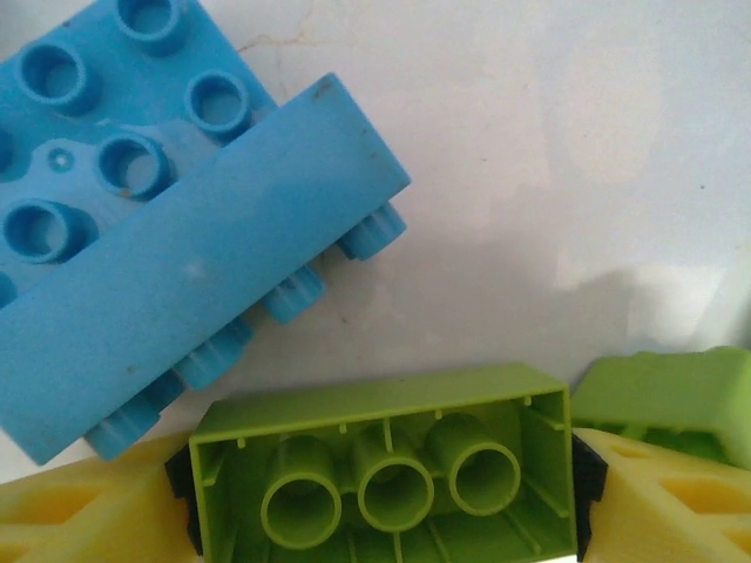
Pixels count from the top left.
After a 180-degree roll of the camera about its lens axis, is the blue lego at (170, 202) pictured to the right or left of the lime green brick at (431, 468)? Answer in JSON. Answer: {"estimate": "right"}
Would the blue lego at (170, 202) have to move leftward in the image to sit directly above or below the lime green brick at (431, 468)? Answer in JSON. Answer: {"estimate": "no"}
